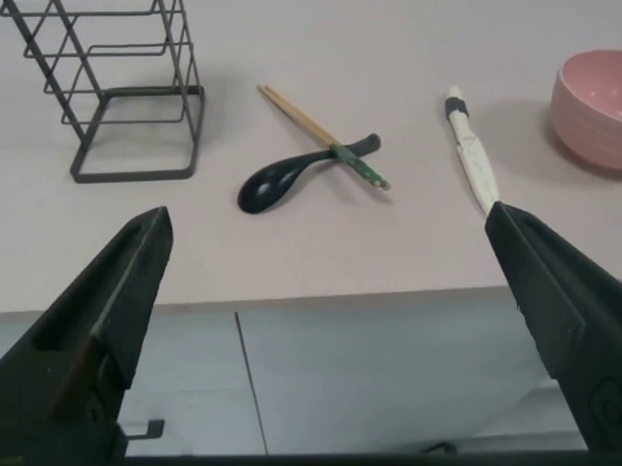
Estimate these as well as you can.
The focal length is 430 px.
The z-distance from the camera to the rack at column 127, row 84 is 50.4 centimeters.
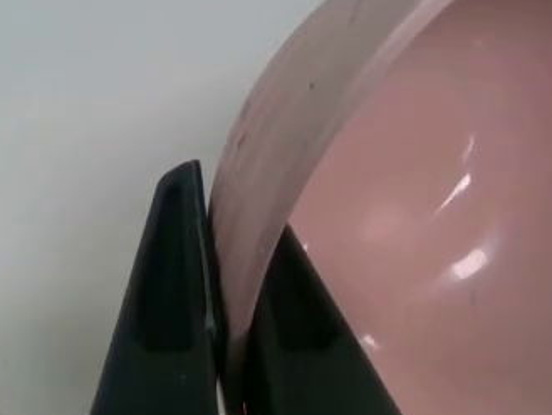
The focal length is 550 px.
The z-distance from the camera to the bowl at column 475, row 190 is 16.1 centimeters.
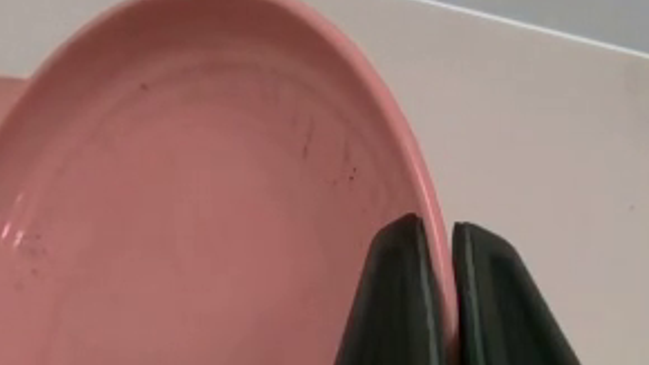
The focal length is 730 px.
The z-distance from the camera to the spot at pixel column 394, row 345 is 10.3 centimeters.
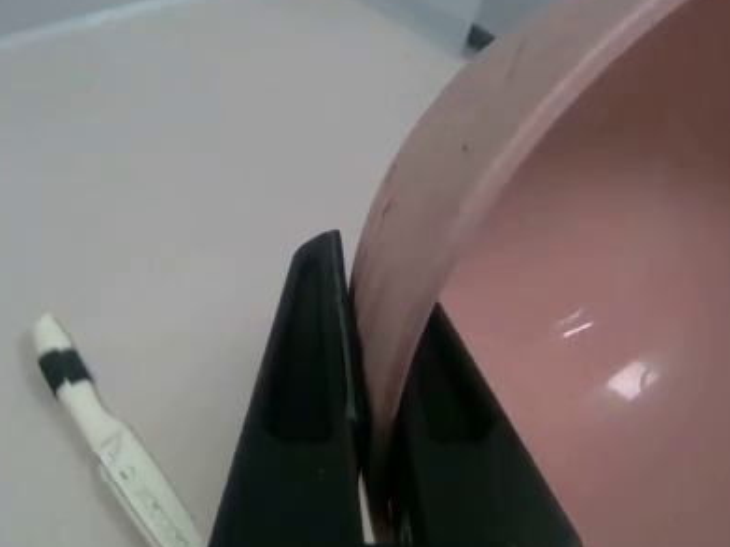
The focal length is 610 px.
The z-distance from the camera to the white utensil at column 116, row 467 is 32.0 centimeters.
